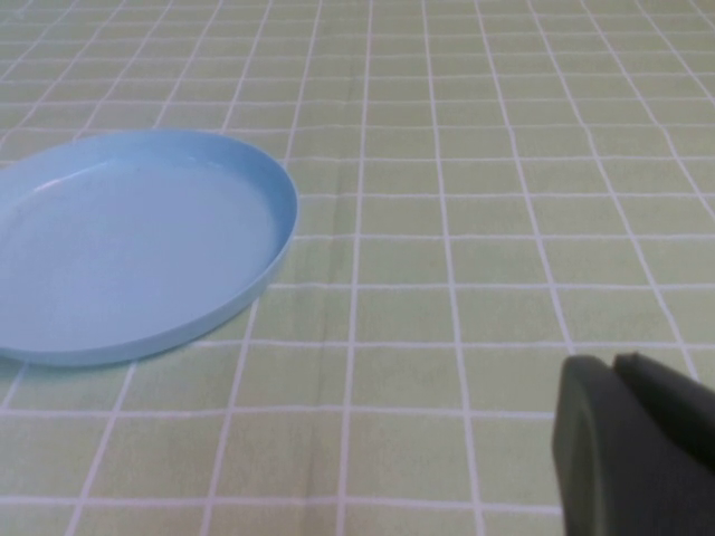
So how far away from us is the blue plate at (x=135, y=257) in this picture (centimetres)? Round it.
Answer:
37 centimetres.
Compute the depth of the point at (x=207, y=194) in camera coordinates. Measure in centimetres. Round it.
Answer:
41 centimetres.
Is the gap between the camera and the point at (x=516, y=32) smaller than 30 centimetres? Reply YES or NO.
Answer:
NO.
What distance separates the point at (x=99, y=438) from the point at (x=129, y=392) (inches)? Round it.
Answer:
1 inch.
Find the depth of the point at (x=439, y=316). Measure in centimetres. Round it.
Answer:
33 centimetres.
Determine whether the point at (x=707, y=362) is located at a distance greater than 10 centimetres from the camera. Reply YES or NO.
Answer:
YES.
